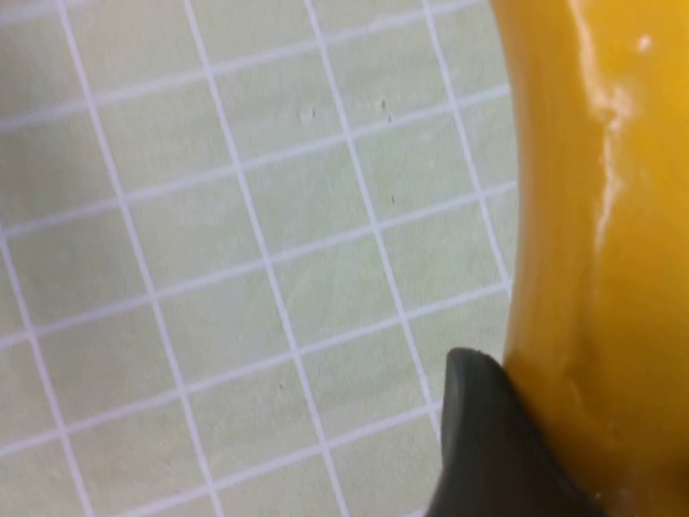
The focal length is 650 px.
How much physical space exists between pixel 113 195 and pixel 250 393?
0.097 meters

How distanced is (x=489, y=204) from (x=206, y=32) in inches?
5.40

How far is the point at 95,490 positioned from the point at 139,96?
0.158m

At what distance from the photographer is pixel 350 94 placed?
0.274 m

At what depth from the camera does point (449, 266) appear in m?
0.278

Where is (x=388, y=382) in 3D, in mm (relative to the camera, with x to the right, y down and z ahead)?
(20, 46, 274)

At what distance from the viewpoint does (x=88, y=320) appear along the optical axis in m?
0.260

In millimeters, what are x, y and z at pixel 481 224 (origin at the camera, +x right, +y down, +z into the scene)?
(60, -21, 280)

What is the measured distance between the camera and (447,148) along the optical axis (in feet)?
0.915

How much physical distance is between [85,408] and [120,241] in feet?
0.221

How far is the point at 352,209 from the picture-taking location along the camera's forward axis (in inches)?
10.77

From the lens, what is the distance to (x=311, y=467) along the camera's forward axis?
27.0 cm

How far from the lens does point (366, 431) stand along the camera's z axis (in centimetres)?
27.3

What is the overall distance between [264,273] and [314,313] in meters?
0.027

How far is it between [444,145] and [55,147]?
158 millimetres

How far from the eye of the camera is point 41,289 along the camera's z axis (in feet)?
0.847

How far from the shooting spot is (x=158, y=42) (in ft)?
0.870

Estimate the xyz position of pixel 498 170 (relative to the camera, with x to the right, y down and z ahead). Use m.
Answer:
(0.068, -0.044, 0.282)
